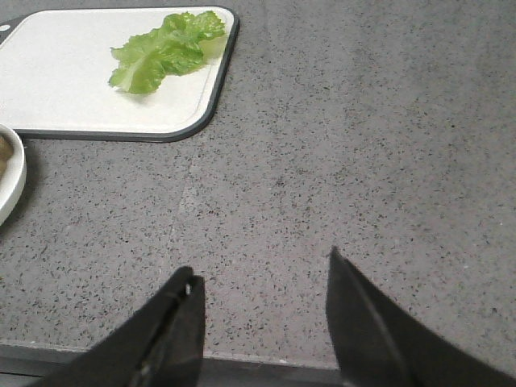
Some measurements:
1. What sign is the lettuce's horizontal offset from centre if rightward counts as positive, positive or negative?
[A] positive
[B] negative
[B] negative
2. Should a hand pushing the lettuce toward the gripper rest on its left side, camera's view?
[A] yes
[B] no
[A] yes
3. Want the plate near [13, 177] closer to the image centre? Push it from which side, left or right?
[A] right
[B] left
[B] left
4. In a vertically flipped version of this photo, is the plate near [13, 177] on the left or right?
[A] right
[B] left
[B] left
